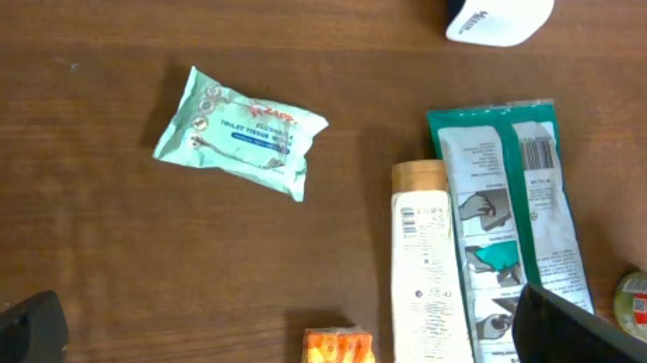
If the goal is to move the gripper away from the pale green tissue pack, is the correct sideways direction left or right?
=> Right
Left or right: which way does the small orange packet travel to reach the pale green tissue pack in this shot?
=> Left
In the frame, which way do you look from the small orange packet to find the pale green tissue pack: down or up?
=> Up
